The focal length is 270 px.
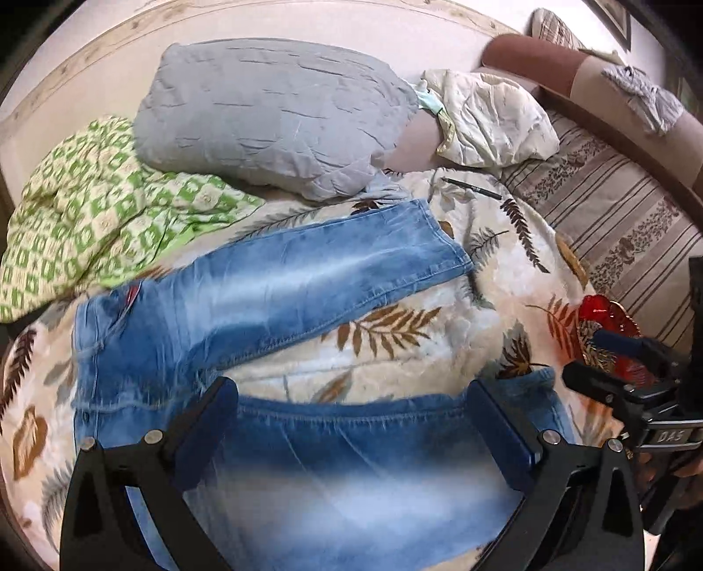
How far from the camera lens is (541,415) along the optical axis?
0.233 meters

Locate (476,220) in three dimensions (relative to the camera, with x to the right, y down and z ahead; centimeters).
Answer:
(24.5, -15.7, 46.4)

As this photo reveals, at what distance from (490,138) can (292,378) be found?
720mm

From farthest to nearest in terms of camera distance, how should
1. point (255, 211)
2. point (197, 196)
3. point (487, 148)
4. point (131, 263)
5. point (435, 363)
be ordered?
point (487, 148) > point (255, 211) > point (197, 196) > point (131, 263) > point (435, 363)

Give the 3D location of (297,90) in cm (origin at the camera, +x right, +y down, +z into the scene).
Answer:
(-9.7, -38.8, 37.9)

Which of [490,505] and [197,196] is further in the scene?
[197,196]

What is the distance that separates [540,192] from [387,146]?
0.399m

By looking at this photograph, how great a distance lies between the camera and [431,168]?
627 mm

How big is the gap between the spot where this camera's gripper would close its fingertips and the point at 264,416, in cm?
14.2

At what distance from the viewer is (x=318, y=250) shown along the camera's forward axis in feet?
1.210

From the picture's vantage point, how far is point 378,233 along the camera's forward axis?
1.315ft

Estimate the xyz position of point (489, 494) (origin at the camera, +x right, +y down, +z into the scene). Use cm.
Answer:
(13.9, 19.3, 19.1)

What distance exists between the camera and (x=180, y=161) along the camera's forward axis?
0.380m

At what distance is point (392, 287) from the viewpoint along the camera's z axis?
34.0 cm

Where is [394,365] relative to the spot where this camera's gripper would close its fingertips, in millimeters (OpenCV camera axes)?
(49, 35, 157)

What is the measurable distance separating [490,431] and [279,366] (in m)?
0.232

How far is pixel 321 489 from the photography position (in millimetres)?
197

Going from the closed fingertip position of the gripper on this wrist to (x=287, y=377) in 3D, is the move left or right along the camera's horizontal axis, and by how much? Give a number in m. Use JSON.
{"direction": "left", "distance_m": 0.065}

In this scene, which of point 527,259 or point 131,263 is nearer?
point 131,263

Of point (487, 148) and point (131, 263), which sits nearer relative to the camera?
point (131, 263)

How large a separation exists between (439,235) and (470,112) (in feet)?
1.484

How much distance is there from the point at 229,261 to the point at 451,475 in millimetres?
362

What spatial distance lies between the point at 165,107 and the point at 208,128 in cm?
14.8

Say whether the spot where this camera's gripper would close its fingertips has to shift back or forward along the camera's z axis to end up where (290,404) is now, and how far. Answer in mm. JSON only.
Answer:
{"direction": "forward", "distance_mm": 111}

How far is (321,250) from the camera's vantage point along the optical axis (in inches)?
14.59

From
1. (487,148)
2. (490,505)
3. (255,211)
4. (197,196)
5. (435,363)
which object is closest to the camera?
(490,505)

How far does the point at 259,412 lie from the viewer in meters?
0.226
